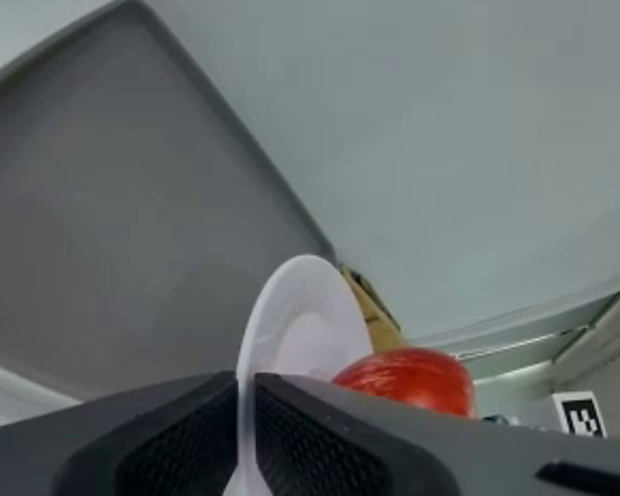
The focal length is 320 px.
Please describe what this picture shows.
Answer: A dark gripper holds a white, dish-like object by its rim above a pale surface, with a large grey tray to the left and a shiny red object to the right.
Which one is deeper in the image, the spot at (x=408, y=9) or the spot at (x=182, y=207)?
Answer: The spot at (x=408, y=9), it's more distant.
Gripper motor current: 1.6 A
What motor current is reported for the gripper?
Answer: 1.6 A
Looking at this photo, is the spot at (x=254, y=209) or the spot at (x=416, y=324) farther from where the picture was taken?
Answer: It's the spot at (x=416, y=324).
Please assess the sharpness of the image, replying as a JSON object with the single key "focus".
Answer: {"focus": "somewhat soft"}
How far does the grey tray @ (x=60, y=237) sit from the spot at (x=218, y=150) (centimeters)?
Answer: They're about 17.0 centimetres apart.
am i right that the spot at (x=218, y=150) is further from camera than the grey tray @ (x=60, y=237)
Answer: yes
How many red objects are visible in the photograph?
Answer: There is one red object visible.
